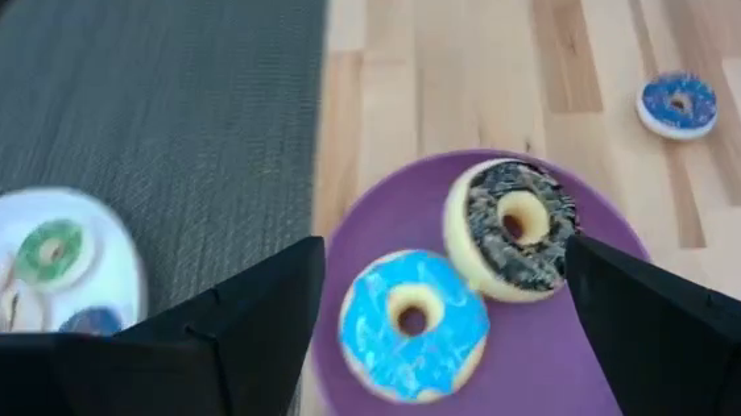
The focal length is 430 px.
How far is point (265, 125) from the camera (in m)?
0.329
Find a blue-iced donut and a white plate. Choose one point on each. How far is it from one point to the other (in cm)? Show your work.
Blue-iced donut: pixel (413, 369), depth ≈ 22.0 cm
White plate: pixel (108, 286), depth ≈ 28.5 cm
Offset across the image ≈ 20.6 cm
Depth offset = 28.5 − 22.0 = 6.5 cm
Straight-line distance = √(offset across the image² + depth offset²) = √(20.6² + 6.5²) = 21.6 cm
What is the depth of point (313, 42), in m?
0.355
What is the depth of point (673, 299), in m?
0.069
